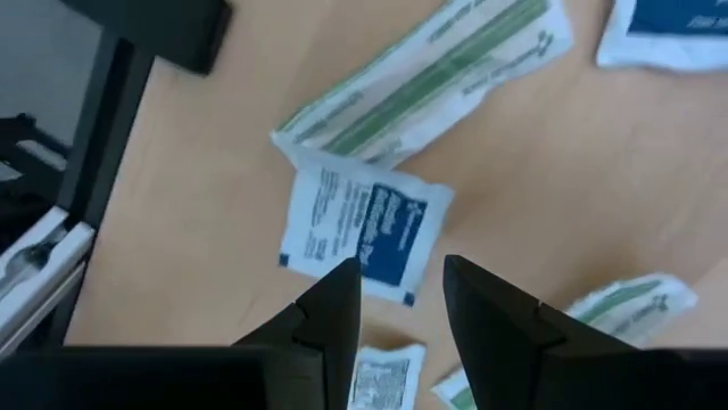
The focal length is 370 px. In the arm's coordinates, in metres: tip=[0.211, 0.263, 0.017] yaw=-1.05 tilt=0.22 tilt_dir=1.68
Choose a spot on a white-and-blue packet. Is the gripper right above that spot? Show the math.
White-and-blue packet: at (364, 222)
Going straight down, the gripper lands at: (407, 248)
Error right in the image ≈ -0.015 m
Error up in the image ≈ 0.008 m
Image right, in the arm's axes = (cos(yaw), sin(yaw)) = (cos(-1.05), sin(-1.05)) = (0.498, -0.867)
Image up, in the arm's axes = (-sin(yaw), cos(yaw)) = (0.867, 0.498)
Move = error right × image right + error up × image up = -0.015 × (0.498, -0.867) + 0.008 × (0.867, 0.498) = (-0.001, 0.017) m
New position = tip + move = (0.211, 0.263) + (-0.001, 0.017) = (0.210, 0.280) m
Distance to move = √((-0.001)² + 0.017²) = 0.017 m
Lined up (within 0.02 m)? 0.017 < 0.02, so yes
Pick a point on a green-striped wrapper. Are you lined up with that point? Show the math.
Green-striped wrapper: at (427, 73)
Going straight down, the gripper lands at: (407, 248)
Error right in the image ≈ 0.005 m
Error up in the image ≈ 0.056 m
Image right, in the arm's axes = (cos(yaw), sin(yaw)) = (cos(-1.05), sin(-1.05)) = (0.498, -0.867)
Image up, in the arm's axes = (-sin(yaw), cos(yaw)) = (0.867, 0.498)
Move = error right × image right + error up × image up = 0.005 × (0.498, -0.867) + 0.056 × (0.867, 0.498) = (0.051, 0.024) m
New position = tip + move = (0.211, 0.263) + (0.051, 0.024) = (0.262, 0.287) m
Distance to move = √(0.051² + 0.024²) = 0.056 m
Lined up (within 0.02 m)? 0.056 ≥ 0.02, so no
